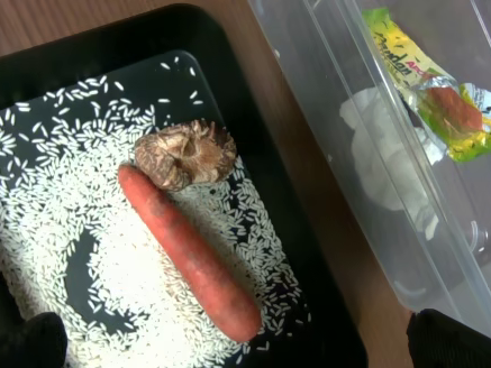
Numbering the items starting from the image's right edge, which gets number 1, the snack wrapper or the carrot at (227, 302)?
the snack wrapper
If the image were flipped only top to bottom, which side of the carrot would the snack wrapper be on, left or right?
right
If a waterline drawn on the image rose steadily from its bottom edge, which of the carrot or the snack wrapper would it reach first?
the carrot
